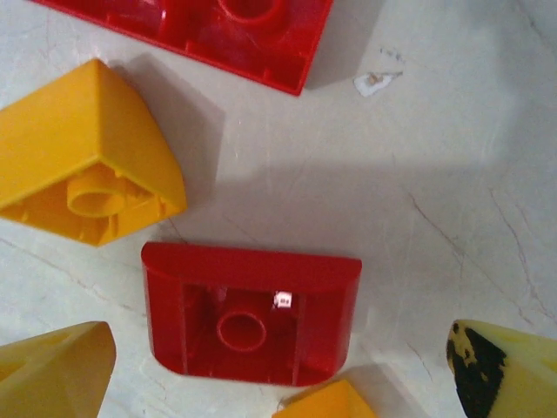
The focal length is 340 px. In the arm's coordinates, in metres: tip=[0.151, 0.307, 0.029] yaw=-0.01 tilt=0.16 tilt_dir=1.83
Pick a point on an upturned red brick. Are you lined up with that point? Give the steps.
Upturned red brick: at (253, 314)
Where the gripper would land: (280, 333)
Gap right in the picture ≈ -0.007 m
Gap up in the picture ≈ 0.009 m
Picture right, in the arm's axes = (cos(yaw), sin(yaw)) = (cos(-0.01), sin(-0.01)) = (1.000, -0.010)
Picture up, in the arm's axes = (-sin(yaw), cos(yaw)) = (0.010, 1.000)
Move = gap right * picture right + gap up * picture up = -0.007 * (1.000, -0.010) + 0.009 * (0.010, 1.000) = (-0.007, 0.009) m
Goal = tip + move = (0.151, 0.307) + (-0.007, 0.009) = (0.144, 0.316) m
Distance to move = sqrt((-0.007)^2 + 0.009^2) = 0.011 m
Lined up (within 0.02 m)? 0.011 < 0.02, so yes
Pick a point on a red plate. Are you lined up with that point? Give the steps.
Red plate: at (236, 30)
Where the gripper would land: (280, 333)
Gap right in the picture ≈ -0.009 m
Gap up in the picture ≈ 0.076 m
Picture right, in the arm's axes = (cos(yaw), sin(yaw)) = (cos(-0.01), sin(-0.01)) = (1.000, -0.010)
Picture up, in the arm's axes = (-sin(yaw), cos(yaw)) = (0.010, 1.000)
Move = gap right * picture right + gap up * picture up = -0.009 * (1.000, -0.010) + 0.076 * (0.010, 1.000) = (-0.008, 0.076) m
Goal = tip + move = (0.151, 0.307) + (-0.008, 0.076) = (0.143, 0.383) m
Distance to move = sqrt((-0.008)^2 + 0.076^2) = 0.076 m
Lined up (within 0.02 m)? 0.076 >= 0.02, so no
